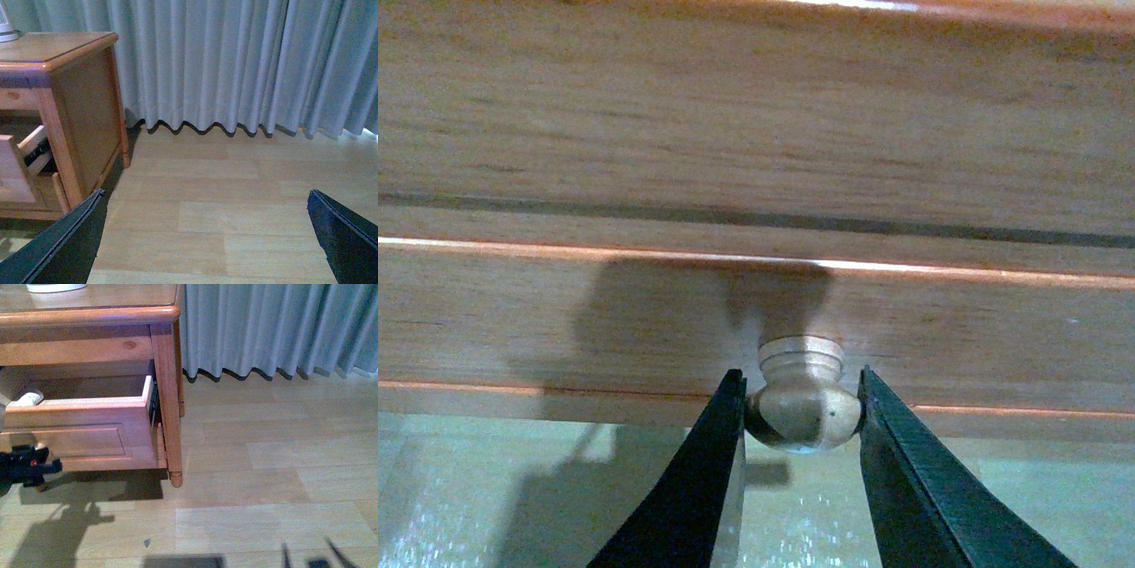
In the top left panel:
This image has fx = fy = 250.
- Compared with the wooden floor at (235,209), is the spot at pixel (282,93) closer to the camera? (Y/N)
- N
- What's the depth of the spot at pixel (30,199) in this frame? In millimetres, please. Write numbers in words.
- five hundred nine millimetres
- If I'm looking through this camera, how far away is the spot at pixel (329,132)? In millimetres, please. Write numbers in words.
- one thousand two hundred twenty-six millimetres
